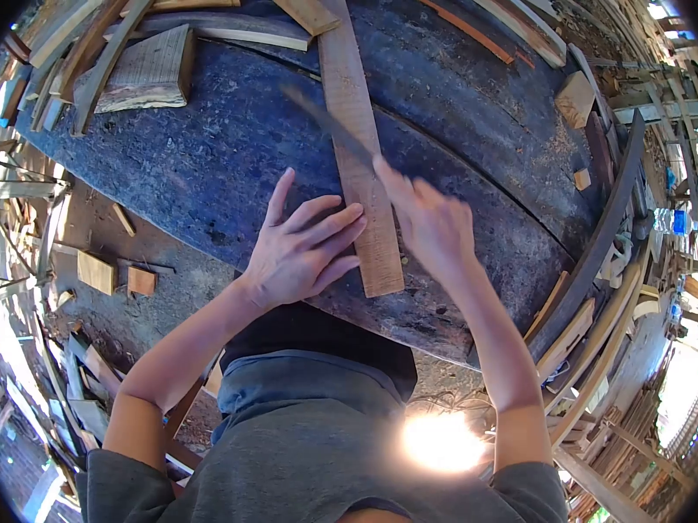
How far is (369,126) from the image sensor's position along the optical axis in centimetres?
28.8

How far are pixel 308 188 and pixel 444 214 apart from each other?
0.517ft

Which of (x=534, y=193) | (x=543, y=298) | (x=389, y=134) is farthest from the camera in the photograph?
(x=543, y=298)

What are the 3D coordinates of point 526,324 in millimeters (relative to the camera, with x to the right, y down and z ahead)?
(313, 111, 390)

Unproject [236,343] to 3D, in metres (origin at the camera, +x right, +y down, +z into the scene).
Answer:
(-0.184, 0.134, 0.399)

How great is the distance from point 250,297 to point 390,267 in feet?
0.551

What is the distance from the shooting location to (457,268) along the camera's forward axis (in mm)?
272

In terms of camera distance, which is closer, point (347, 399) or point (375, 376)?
point (347, 399)

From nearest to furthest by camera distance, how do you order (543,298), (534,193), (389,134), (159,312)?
(389,134), (534,193), (543,298), (159,312)

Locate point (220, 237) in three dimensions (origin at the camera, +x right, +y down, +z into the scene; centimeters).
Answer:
(-15.7, -2.9, 30.2)

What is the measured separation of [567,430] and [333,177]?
0.749m

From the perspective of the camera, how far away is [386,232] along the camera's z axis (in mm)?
317

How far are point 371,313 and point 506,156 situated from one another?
312mm

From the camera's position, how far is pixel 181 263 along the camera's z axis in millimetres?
935

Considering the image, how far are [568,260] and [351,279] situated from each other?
16.94 inches

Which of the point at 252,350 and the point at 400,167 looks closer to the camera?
the point at 400,167

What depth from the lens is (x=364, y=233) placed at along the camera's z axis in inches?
12.34

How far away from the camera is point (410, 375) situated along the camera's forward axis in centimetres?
43.4

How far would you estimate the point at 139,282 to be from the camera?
88.9 cm

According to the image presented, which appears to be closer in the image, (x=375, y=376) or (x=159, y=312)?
(x=375, y=376)

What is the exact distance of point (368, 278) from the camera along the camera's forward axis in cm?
32.3

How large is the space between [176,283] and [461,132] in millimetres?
1104

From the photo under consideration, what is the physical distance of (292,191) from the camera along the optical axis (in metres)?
0.304
